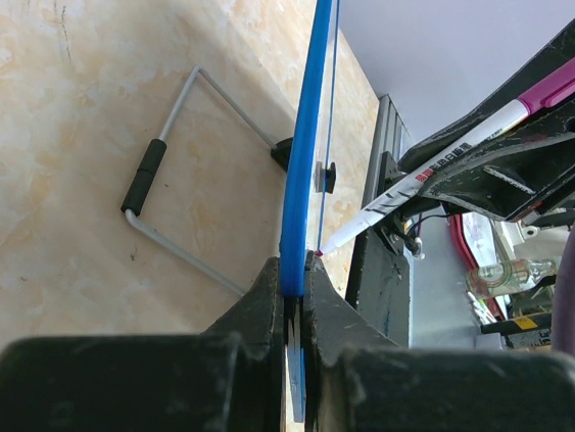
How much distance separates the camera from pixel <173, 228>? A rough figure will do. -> about 24 cm
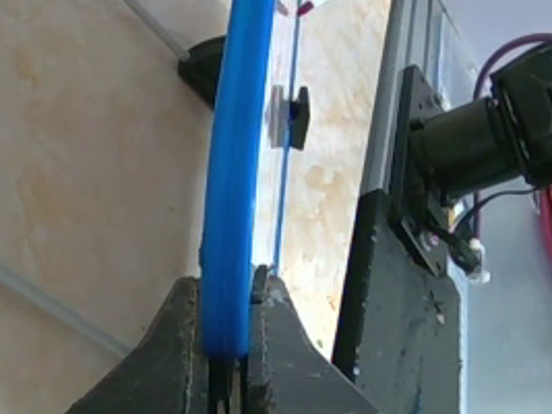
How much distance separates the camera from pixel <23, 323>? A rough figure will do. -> about 24 cm
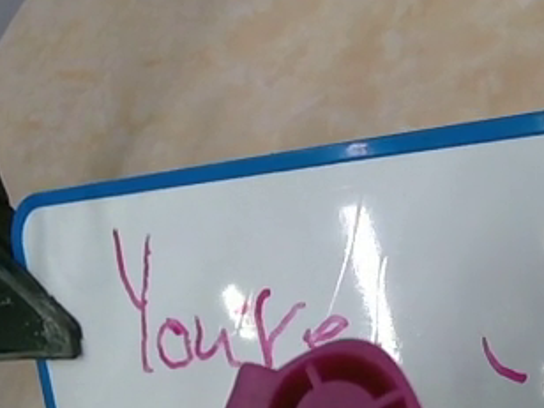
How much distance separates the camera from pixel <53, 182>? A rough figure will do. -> about 56 cm
